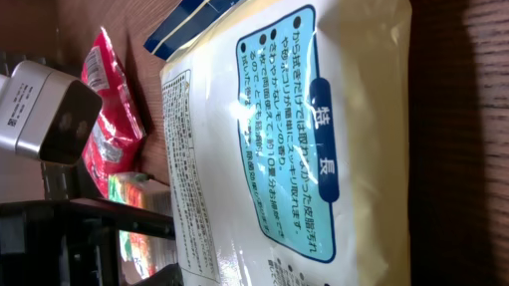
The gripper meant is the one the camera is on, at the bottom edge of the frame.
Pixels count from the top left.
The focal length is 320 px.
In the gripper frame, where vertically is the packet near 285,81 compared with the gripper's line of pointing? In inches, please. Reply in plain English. In the end effector's frame, the packet near 285,81's up/down displacement from the approach line is 2.2 in up.
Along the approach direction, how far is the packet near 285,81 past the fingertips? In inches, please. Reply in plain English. The packet near 285,81 lies ahead of the gripper tips, along the gripper axis, by 0.2 in.
